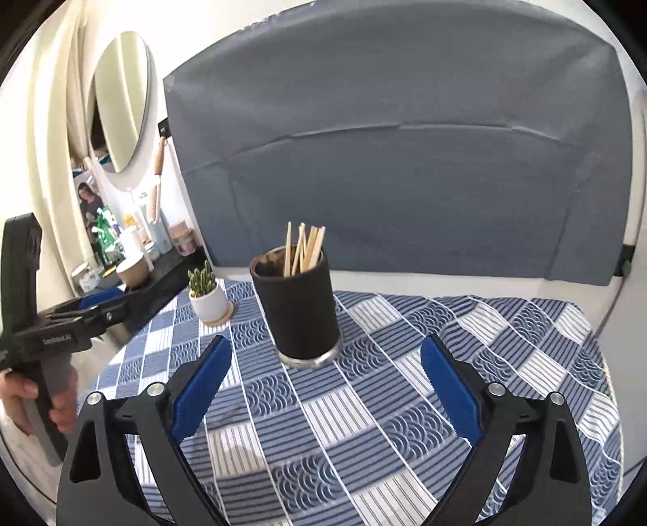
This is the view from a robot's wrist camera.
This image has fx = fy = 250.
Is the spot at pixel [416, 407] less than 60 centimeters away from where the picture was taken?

Yes

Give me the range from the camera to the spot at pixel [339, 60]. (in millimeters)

The camera is separated from the spot at pixel [339, 60] by 331 millimeters.

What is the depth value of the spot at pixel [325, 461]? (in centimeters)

The camera is separated from the spot at pixel [325, 461] by 23.2 centimeters.

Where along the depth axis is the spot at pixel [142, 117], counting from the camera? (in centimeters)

The estimated depth of the spot at pixel [142, 117] from the camera is 50.7 centimeters.

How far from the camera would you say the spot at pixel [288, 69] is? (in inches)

From the viewpoint of this photo, the spot at pixel [288, 69] is 14.5 inches away.

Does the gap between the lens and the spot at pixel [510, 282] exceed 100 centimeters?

No

